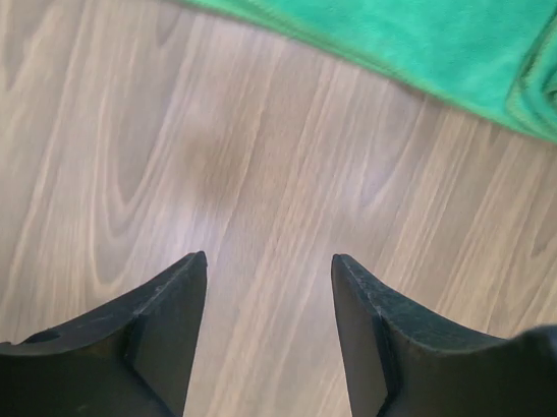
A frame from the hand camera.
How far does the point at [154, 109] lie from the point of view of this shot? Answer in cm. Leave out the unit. 23.7
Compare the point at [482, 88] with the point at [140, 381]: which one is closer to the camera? point at [140, 381]
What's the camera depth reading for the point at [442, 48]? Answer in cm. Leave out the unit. 23.8
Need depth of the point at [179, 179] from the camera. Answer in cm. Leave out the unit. 24.7
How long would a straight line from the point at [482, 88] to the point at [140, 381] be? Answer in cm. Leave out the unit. 25.1
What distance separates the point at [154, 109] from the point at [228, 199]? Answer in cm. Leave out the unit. 6.9
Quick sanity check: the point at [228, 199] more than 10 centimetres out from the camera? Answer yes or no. Yes.
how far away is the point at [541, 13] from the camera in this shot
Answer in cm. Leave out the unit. 23.9
